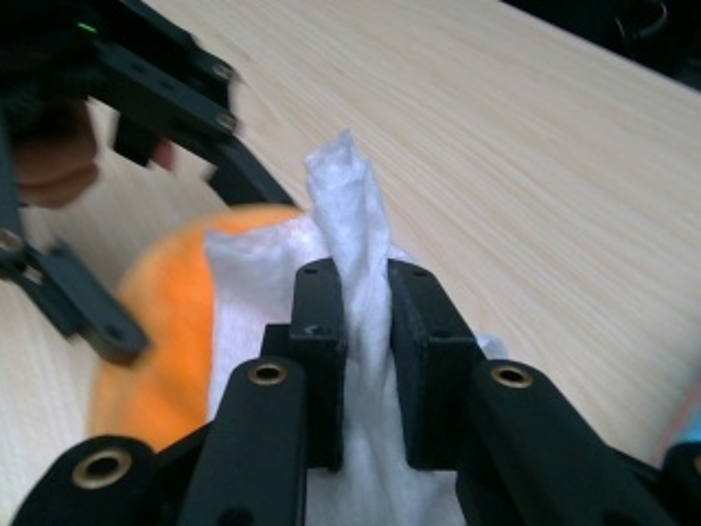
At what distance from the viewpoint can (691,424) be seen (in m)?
0.185

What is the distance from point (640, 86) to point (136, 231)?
1.459ft

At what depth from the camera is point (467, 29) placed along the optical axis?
491mm

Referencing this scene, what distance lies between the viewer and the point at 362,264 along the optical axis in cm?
10.5

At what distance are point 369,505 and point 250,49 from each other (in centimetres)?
42.8

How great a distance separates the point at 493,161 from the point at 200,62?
235 mm

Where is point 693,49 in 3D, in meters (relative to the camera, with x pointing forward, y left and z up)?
(1.373, -0.932, 0.584)

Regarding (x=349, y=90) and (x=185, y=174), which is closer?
(x=185, y=174)

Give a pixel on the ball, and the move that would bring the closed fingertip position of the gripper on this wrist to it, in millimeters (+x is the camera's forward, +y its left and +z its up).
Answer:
(161, 329), offset (0, 46, -10)

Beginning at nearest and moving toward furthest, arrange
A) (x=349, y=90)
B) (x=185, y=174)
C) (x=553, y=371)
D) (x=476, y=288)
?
(x=553, y=371) < (x=476, y=288) < (x=185, y=174) < (x=349, y=90)

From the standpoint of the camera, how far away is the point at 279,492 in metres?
0.047

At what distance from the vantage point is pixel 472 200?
318 millimetres

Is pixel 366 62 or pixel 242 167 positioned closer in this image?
pixel 242 167

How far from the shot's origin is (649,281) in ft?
0.944

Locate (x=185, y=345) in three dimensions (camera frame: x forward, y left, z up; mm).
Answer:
(107, 38, -19)

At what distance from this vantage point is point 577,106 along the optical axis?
1.349ft

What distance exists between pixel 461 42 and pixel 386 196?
0.809ft

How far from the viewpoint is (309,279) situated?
92 mm
